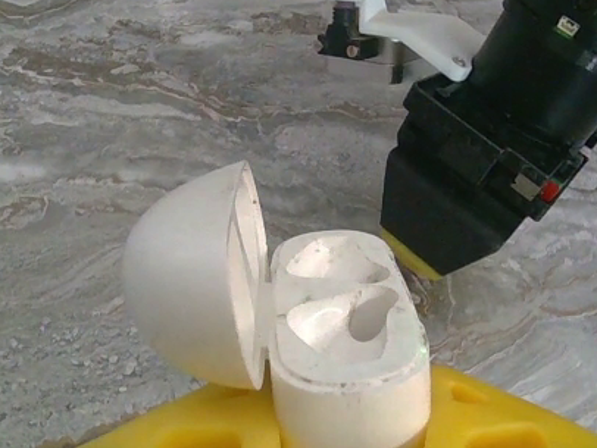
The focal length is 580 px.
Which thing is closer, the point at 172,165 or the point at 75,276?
the point at 75,276

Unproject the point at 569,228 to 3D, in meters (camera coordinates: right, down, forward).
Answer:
(0.164, 0.003, 0.340)

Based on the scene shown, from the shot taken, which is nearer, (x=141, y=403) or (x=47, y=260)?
(x=141, y=403)

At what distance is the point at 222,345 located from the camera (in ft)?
0.226

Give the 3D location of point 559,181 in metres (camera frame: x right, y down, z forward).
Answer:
(0.091, -0.015, 0.194)

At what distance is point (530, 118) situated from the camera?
0.654ft

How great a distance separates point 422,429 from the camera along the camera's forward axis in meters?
0.070

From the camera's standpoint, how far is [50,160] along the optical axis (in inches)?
11.49

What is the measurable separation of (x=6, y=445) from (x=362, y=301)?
18.8 centimetres

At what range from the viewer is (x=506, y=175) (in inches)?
8.02

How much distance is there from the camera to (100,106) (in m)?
0.321

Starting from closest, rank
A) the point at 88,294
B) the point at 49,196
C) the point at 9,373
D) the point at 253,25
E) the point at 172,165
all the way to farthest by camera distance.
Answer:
the point at 9,373, the point at 88,294, the point at 49,196, the point at 172,165, the point at 253,25

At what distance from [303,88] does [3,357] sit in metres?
0.227

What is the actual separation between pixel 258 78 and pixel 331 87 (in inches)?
1.91

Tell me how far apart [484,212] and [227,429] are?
0.529 feet

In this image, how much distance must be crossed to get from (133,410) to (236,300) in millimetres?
181

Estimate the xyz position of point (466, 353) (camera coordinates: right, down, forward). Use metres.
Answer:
(0.080, 0.061, 0.273)

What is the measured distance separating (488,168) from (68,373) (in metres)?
0.177

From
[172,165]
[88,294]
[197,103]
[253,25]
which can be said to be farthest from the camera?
[253,25]

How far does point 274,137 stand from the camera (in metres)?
0.335

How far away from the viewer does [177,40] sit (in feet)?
1.217

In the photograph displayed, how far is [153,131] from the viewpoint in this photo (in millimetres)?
318

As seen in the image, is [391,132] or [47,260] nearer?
[47,260]
